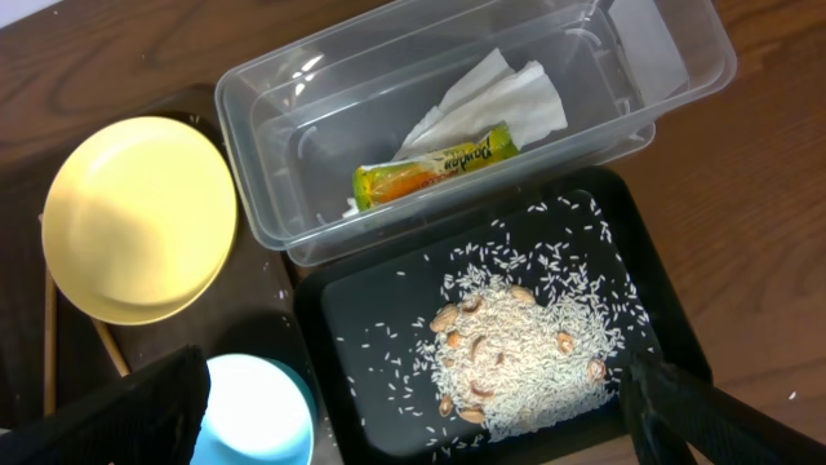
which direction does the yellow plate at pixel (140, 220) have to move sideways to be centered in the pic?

Right

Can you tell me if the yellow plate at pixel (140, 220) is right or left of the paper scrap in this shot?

Left

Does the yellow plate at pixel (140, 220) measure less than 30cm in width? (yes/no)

Yes

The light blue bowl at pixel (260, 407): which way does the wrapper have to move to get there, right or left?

Left

